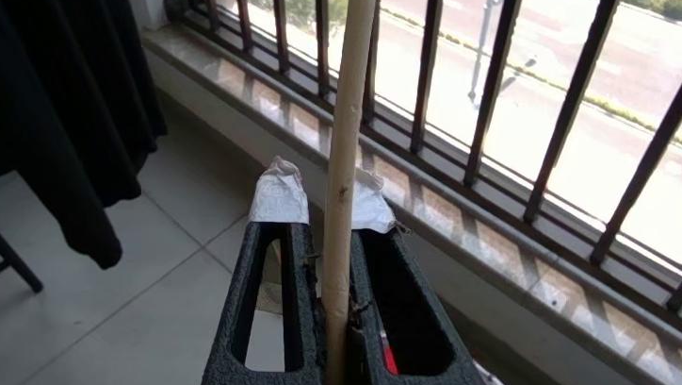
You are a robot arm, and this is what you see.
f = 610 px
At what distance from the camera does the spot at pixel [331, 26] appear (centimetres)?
Roughly 125.2 centimetres from the viewpoint.
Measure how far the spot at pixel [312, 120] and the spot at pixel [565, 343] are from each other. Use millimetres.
I get 663 millimetres.
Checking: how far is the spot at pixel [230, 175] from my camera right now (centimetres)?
Maybe 161.3 centimetres.
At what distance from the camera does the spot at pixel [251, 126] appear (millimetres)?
Roughly 1456 millimetres from the viewpoint.
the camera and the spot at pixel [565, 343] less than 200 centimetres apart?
Yes.
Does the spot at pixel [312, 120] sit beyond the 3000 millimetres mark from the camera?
No.
